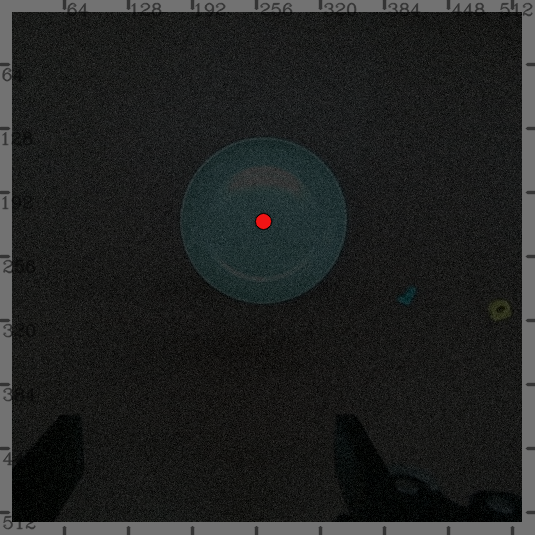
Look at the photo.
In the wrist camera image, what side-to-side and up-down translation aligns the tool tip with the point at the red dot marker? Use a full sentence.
For a straight-on approach to the point at the red dot marker, shift the end effector 43 millimeters right and 79 millimeters up.
